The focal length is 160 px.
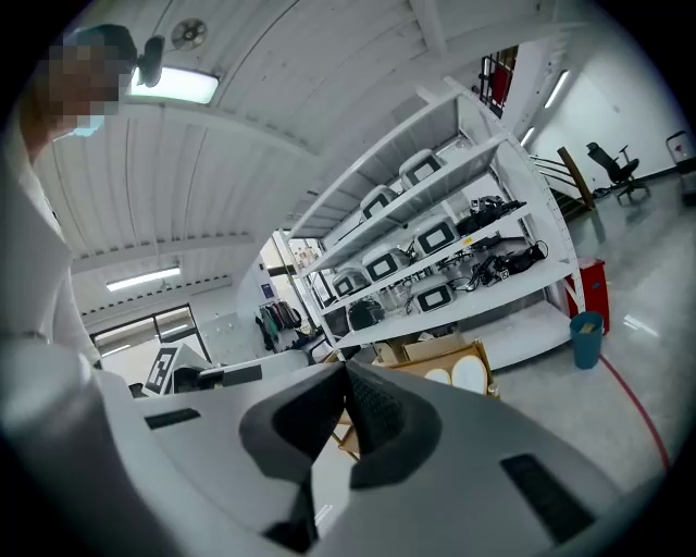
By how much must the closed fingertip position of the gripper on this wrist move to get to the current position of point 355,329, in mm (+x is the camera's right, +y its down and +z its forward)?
(96, 433, 1632)

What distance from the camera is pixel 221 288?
375.5 centimetres

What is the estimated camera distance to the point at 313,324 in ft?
18.98

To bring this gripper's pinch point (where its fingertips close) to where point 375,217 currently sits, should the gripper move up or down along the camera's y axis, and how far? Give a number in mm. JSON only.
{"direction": "up", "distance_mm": 510}

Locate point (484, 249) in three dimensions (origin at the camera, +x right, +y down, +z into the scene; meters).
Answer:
(4.100, -1.021, 4.039)

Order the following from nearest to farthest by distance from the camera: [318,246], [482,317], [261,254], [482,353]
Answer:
[482,353], [482,317], [318,246], [261,254]

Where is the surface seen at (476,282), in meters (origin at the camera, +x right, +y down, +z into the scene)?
(1.055, -0.013, 1.140)

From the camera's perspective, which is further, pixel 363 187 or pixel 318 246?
pixel 318 246

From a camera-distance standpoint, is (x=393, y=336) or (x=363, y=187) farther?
(x=363, y=187)

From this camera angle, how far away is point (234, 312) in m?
3.42

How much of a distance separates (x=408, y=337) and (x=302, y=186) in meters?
2.49

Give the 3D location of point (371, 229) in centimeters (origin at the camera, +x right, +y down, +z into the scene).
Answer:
(20.4, -45.4, 132.0)

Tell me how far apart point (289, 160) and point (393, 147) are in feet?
4.75

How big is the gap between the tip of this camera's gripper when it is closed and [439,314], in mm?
1200

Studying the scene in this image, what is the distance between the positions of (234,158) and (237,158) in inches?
1.45

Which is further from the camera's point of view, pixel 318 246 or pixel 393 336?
pixel 318 246

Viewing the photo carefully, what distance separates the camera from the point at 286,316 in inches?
171.80

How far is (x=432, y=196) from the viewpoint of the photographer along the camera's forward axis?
1.16 meters

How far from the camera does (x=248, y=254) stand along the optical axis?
330.4cm

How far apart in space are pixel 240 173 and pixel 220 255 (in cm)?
200.6

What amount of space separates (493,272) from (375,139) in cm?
204.2

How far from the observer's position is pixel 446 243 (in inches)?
40.58

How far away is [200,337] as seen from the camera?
3.12 metres

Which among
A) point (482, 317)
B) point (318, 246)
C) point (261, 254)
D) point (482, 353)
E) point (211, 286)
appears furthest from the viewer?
point (261, 254)

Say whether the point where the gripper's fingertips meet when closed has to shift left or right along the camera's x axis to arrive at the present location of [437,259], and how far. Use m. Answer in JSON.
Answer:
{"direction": "right", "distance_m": 0.558}

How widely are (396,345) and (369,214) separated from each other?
111.8 cm

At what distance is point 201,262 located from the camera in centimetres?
275.4
